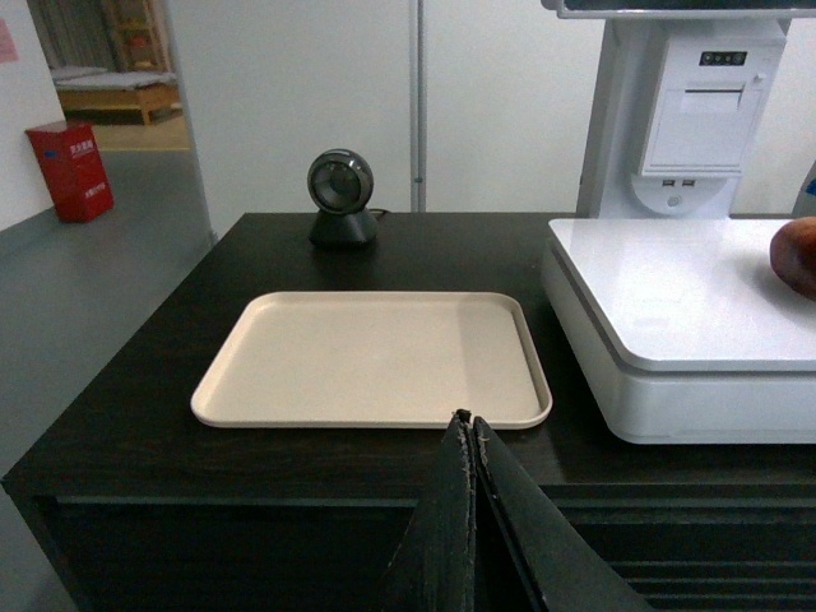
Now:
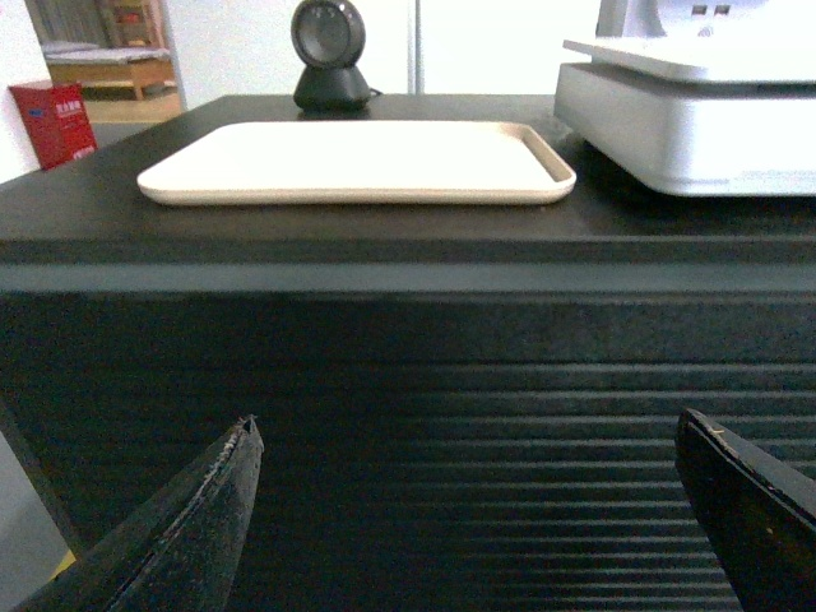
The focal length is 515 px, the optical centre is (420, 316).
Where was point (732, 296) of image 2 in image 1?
[674, 523]
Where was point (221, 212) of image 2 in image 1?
[258, 435]
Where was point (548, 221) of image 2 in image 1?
[526, 452]
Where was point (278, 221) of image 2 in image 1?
[306, 452]
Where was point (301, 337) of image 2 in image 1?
[325, 548]
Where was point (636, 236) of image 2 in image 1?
[595, 484]
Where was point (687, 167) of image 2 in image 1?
[637, 427]
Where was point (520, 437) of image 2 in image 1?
out of view
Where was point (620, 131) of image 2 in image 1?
[588, 360]
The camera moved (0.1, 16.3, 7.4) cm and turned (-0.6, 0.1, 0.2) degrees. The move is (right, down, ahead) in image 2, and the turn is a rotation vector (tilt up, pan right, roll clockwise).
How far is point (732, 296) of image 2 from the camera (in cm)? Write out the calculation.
Match in image 1: (674, 523)
Lens distortion: small
Corrected for the turn = (674, 523) rotated by (0.6, -0.1, -0.2) degrees = (673, 516)
Shift in y = 516 − 296 = 220 px
Pixels from centre = 516 − 316 = 200 px
Depth = (focal length × move down − pixels from centre × move ahead) / shift = (515 × 16.3 − 200 × 7.4) / 220 = (8394.5 − 1480) / 220 = 6914.5 / 220 = 31.4 cm
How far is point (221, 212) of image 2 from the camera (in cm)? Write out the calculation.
Match in image 1: (258, 435)
Lens distortion: small
Corrected for the turn = (258, 435) rotated by (0.6, -0.1, -0.2) degrees = (258, 430)
Shift in y = 430 − 212 = 218 px
Pixels from centre = 430 − 316 = 114 px
Depth = (focal length × move down − pixels from centre × move ahead) / shift = (515 × 16.3 − 114 × 7.4) / 218 = (8394.5 − 843.6) / 218 = 7550.9 / 218 = 34.6 cm
